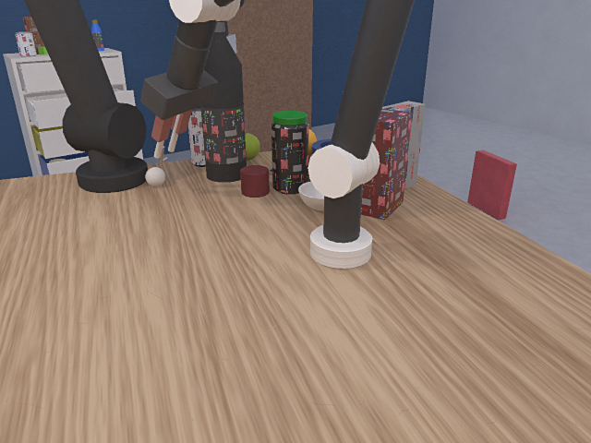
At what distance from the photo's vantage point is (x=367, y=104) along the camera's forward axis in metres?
0.602

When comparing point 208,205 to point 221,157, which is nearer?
point 208,205

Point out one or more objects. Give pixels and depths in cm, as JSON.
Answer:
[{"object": "cylinder", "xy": [255, 181], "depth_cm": 93.1}, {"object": "box", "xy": [391, 165], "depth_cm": 81.7}, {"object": "bottle", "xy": [223, 113], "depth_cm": 96.1}, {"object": "jar", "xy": [289, 150], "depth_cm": 91.8}]

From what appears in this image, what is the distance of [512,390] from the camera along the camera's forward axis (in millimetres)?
487

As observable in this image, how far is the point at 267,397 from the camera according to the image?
0.480 m

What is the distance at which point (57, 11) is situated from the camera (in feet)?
2.625

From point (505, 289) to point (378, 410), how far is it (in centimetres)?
29.3

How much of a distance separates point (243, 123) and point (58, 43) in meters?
0.360

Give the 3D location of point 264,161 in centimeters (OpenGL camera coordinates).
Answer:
(-7.3, 14.1, -114.7)

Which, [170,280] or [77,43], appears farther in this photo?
[77,43]

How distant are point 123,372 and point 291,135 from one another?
0.537 meters

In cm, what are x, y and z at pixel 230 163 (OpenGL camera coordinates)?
(-13.6, 12.0, -100.8)

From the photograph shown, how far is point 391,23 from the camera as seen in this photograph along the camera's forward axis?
0.550m

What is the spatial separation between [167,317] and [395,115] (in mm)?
498

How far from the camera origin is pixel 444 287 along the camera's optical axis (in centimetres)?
65.8

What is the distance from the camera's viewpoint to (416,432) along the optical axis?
441 millimetres

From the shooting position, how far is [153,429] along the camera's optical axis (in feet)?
1.458
